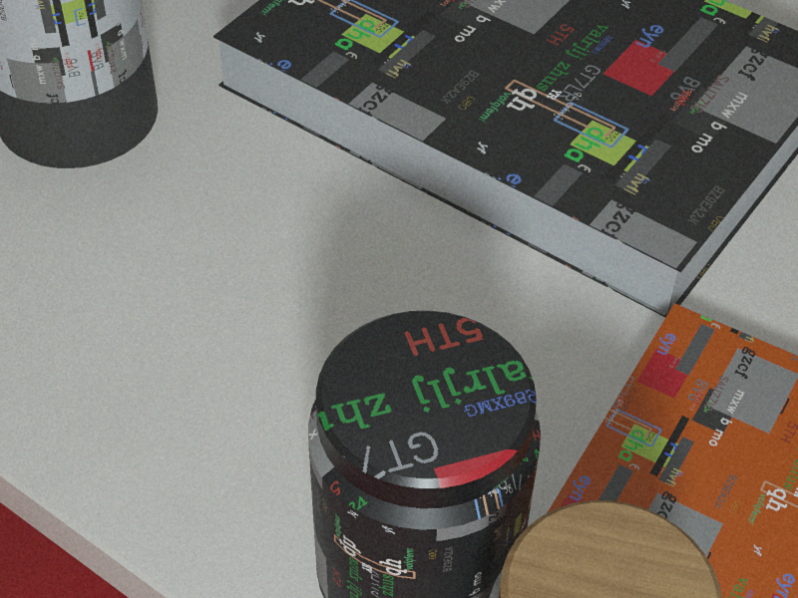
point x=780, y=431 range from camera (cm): 54
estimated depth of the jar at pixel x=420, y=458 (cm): 41
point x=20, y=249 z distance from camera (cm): 61
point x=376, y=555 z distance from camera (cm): 44
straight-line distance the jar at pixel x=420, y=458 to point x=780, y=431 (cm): 19
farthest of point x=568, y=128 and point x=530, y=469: point x=568, y=128
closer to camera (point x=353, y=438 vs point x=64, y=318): point x=353, y=438
